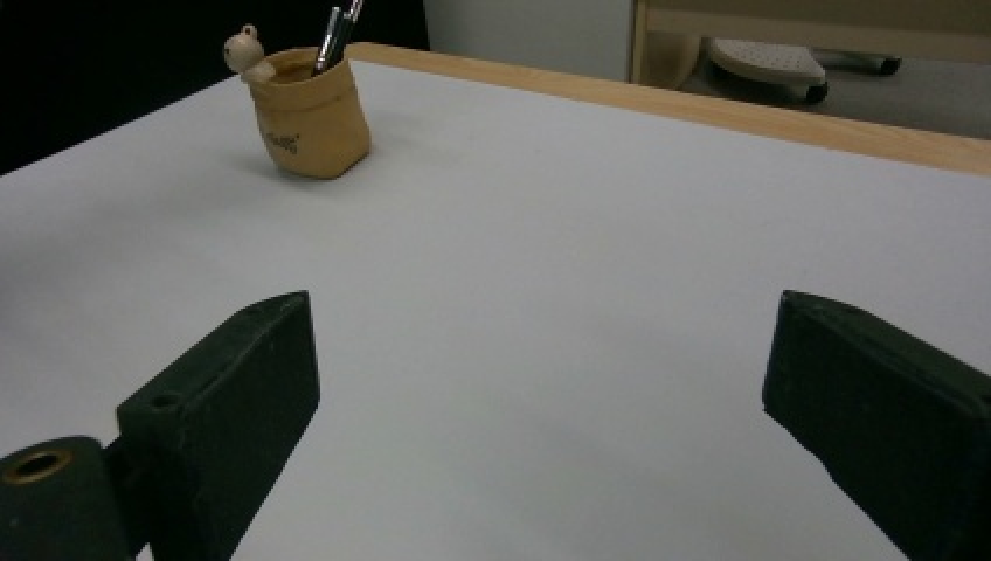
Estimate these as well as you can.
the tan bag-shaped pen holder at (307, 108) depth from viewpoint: 35.6 centimetres
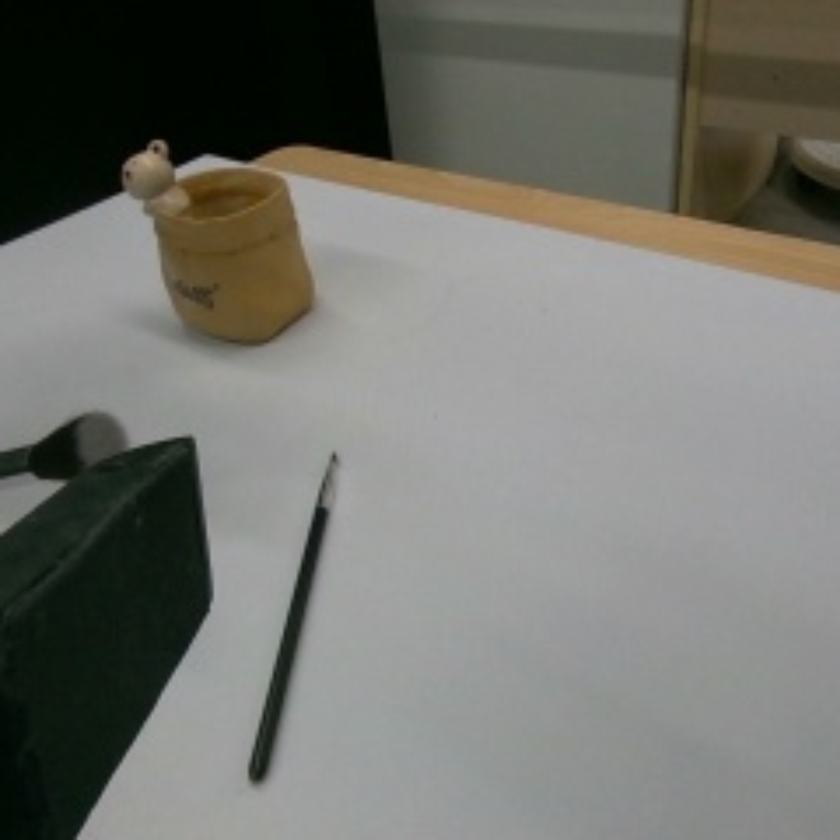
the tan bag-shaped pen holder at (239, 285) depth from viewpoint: 40.6 centimetres
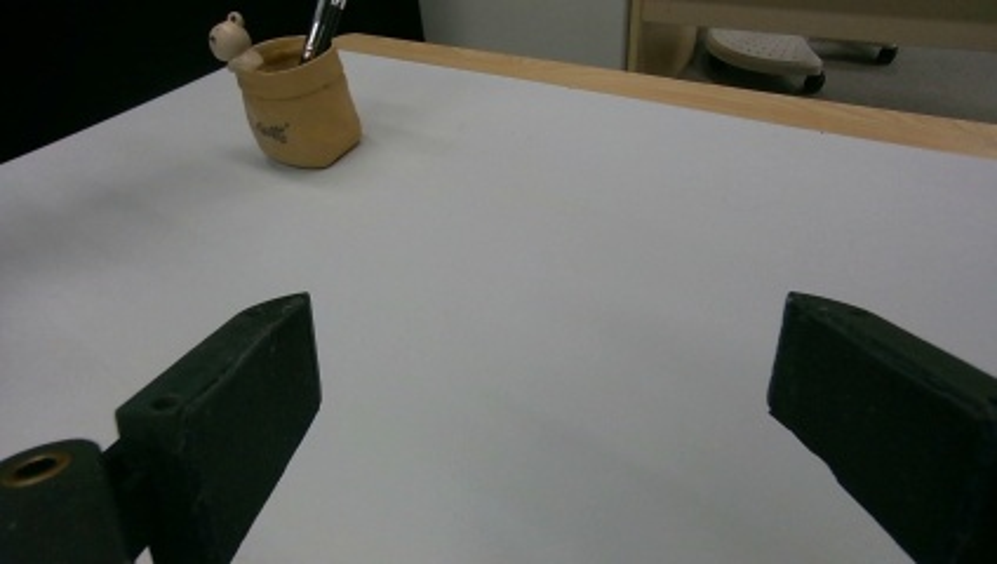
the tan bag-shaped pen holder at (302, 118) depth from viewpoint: 36.3 centimetres
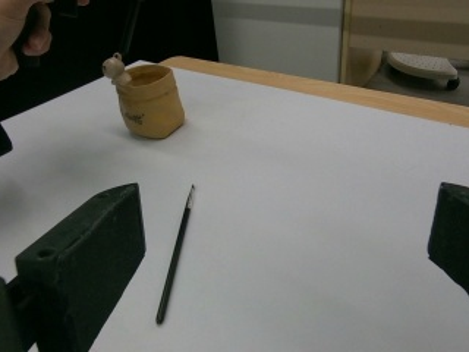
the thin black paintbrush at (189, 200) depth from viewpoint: 32.2 centimetres
